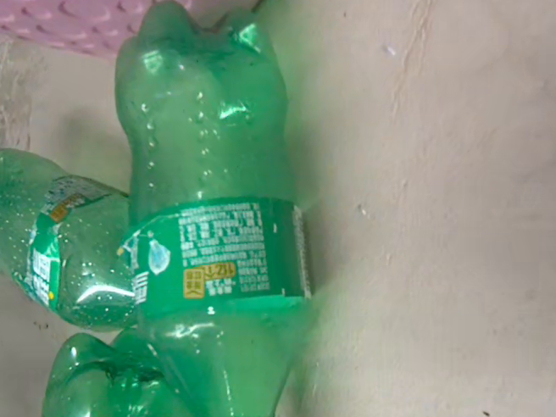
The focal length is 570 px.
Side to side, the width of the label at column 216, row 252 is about 0.029 metres.
